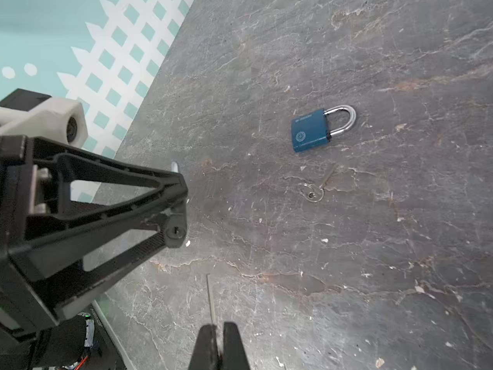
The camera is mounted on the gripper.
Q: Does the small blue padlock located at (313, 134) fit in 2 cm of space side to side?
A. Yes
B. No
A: B.
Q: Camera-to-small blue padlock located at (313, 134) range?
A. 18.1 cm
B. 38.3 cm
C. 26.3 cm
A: C.
